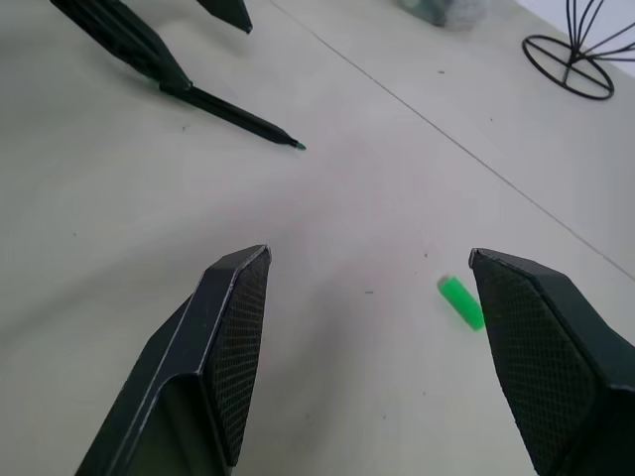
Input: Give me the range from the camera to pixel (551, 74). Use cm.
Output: Depth: 48.1 cm.
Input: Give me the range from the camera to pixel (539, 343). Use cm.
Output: Depth: 6.9 cm.
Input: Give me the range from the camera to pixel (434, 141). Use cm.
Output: Depth: 32.0 cm.
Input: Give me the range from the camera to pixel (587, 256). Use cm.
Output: Depth: 29.7 cm.
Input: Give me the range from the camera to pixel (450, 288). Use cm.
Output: Depth: 22.1 cm.
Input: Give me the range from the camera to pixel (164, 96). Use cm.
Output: Depth: 25.4 cm.
